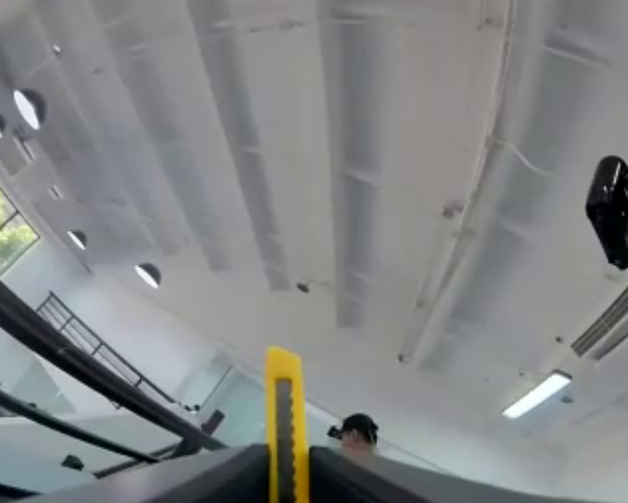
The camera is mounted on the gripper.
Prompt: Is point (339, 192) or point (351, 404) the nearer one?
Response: point (339, 192)

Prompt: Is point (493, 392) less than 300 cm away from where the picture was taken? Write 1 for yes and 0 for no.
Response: 0

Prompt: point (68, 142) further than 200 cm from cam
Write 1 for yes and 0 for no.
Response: 1

